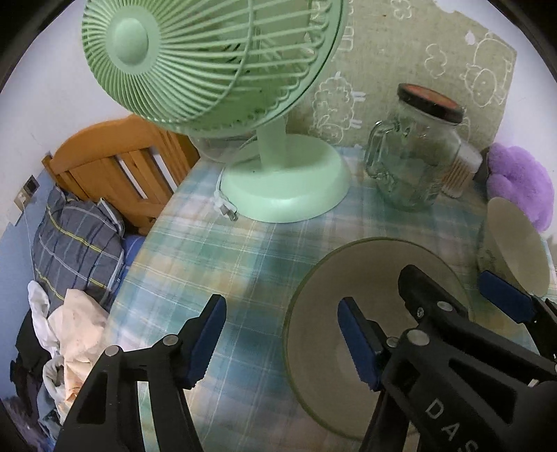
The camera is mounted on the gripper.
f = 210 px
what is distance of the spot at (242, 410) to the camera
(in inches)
Approximately 5.2 inches.

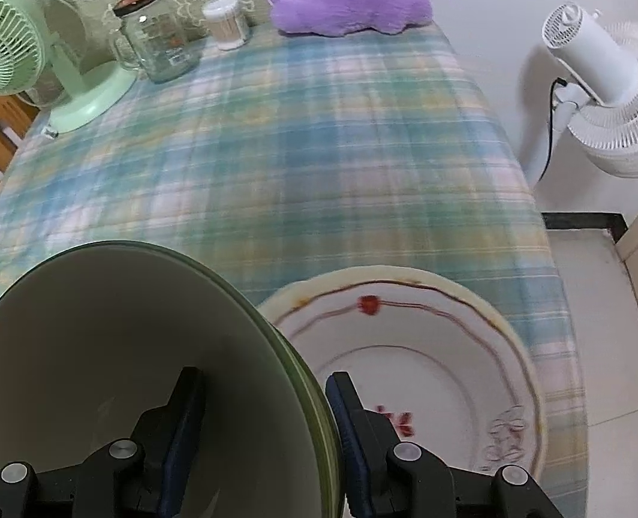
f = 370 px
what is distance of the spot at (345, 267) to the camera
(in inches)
Approximately 10.9 inches.

